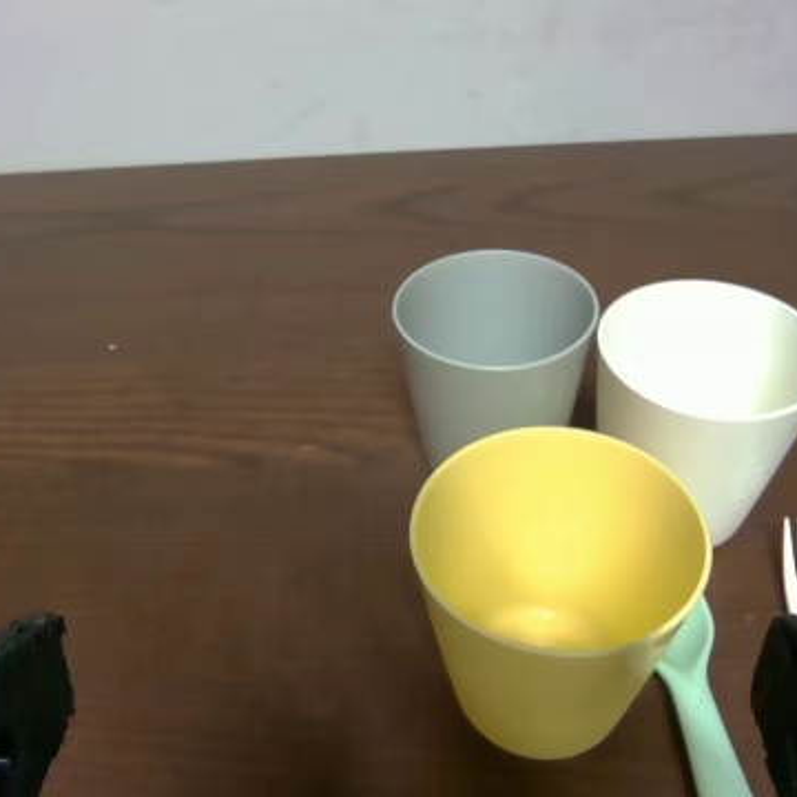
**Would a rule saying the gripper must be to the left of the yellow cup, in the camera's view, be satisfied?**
yes

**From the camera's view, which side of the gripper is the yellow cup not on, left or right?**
left

